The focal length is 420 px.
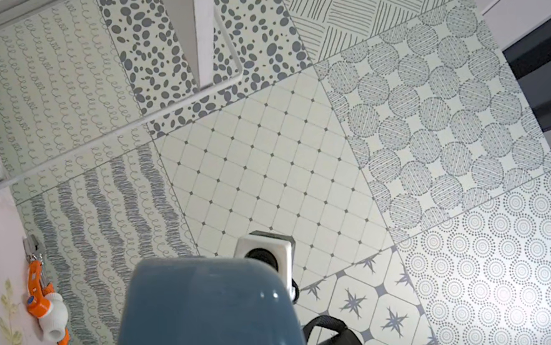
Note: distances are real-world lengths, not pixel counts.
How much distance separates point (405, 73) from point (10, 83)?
0.77 m

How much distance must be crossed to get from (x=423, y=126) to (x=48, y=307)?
0.72m

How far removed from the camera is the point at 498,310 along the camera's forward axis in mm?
837

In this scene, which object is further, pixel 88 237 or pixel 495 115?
pixel 495 115

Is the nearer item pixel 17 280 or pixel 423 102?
pixel 17 280

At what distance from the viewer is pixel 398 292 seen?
812 millimetres

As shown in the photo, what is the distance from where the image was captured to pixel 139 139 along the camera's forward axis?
30.97 inches

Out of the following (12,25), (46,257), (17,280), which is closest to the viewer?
(17,280)

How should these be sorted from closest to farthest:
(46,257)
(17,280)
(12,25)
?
(17,280)
(46,257)
(12,25)

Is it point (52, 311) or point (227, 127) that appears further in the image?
point (227, 127)

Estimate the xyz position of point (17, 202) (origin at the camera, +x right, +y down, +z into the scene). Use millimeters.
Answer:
(-499, 53, 742)

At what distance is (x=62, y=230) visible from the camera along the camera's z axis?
74.4cm

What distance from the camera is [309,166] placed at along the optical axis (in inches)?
32.22

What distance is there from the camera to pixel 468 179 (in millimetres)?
857

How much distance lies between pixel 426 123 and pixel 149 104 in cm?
53.0

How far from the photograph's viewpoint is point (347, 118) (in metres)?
0.84

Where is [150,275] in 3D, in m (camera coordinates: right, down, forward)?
(-0.028, 0.021, 0.089)

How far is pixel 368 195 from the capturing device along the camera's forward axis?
82.6 centimetres

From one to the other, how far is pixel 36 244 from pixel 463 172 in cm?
78.7

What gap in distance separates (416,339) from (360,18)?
579mm

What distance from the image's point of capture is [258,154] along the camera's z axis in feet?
2.66

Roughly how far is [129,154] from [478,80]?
2.232 ft

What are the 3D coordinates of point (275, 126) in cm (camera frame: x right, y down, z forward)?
(-0.8, -8.0, 82.2)
